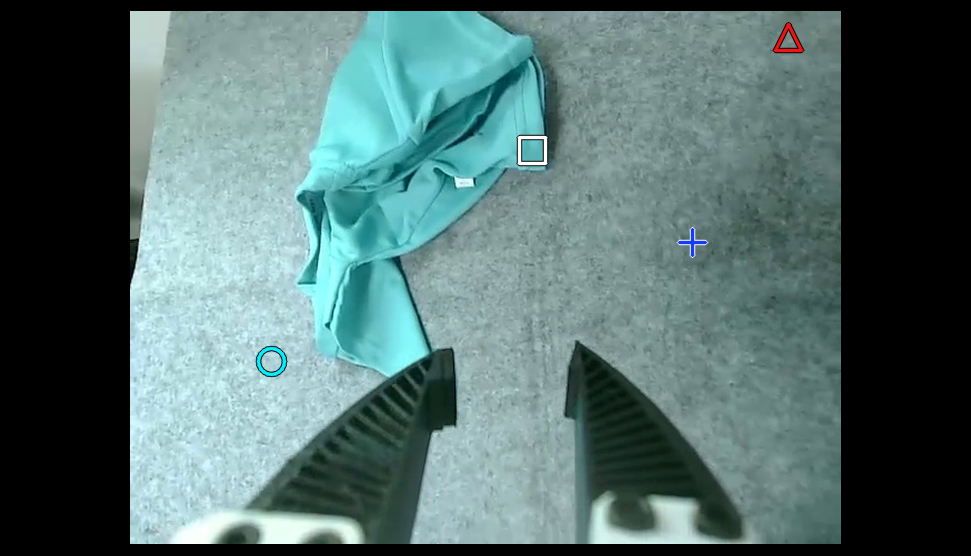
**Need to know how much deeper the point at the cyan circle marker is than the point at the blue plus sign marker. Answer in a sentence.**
The point at the cyan circle marker is 6.5 centimetres farther back.

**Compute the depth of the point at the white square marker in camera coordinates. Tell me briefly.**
Approximately 28.5 centimetres.

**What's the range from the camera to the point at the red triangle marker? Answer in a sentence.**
The depth is 26.0 centimetres.

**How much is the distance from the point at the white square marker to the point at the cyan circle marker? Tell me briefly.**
Somewhere around 21.4 centimetres.

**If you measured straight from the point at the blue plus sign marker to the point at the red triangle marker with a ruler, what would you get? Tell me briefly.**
About 11.6 centimetres, straight-line.

